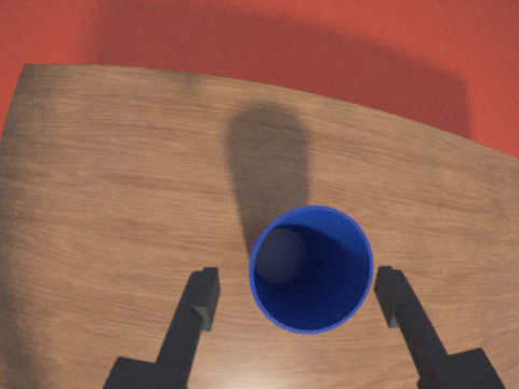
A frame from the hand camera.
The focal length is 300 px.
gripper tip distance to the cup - 0.164 metres
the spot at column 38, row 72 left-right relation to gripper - Left
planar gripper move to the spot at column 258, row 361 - Left 0.030 metres / down 0.191 metres
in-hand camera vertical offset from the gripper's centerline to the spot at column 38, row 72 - Up 0.132 metres
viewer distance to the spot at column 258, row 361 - 0.292 metres
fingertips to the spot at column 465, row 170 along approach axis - 0.257 metres
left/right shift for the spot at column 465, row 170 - Right 0.268 metres
